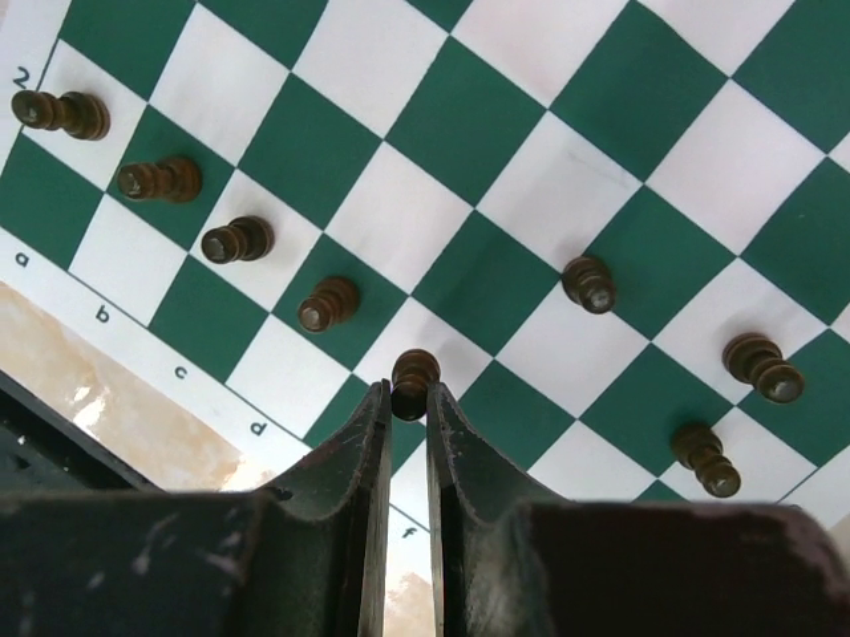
**Depth reading at the small dark pawn seen at 586,278?**
About 150 mm.

**Depth reading at the board seen at 432,151?**
About 167 mm.

**Depth reading at the dark brown pawn seen at 753,358?**
About 158 mm.

